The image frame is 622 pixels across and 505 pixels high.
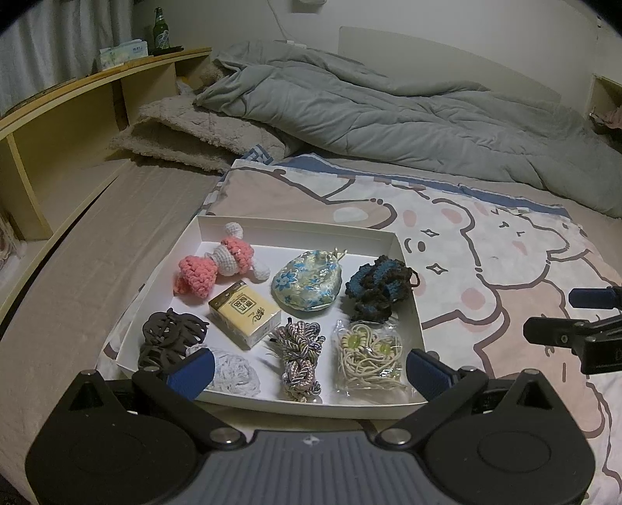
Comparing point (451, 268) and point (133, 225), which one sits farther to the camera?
point (133, 225)

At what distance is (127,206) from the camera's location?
0.526m

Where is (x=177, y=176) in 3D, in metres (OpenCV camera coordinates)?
(-0.324, -0.260, 0.620)

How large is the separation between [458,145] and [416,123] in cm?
13.8

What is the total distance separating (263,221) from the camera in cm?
41.9

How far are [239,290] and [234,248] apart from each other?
0.057m

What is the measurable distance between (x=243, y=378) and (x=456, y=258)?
385 mm

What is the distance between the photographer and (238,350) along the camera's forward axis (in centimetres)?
31.4

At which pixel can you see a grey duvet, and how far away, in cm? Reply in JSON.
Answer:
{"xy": [388, 112], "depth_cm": 70.4}

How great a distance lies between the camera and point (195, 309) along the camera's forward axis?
34.8 centimetres

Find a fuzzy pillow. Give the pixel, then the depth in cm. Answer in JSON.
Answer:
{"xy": [186, 128], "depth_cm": 57.3}

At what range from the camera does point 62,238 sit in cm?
44.6

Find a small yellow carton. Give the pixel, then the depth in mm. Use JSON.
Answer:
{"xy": [245, 312], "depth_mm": 317}

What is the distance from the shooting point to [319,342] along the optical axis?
0.304 metres

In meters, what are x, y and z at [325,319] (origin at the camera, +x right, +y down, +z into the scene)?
(0.019, 0.044, 0.352)

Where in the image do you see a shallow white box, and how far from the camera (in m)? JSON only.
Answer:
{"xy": [295, 230], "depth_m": 0.425}

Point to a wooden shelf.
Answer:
[58, 128]

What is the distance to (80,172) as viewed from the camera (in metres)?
0.605

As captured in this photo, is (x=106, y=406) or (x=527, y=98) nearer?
(x=106, y=406)

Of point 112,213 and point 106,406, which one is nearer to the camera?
point 106,406

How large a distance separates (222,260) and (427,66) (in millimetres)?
1177

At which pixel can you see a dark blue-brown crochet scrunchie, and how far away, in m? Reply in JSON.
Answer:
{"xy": [379, 289], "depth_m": 0.319}

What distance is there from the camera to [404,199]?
1.788ft
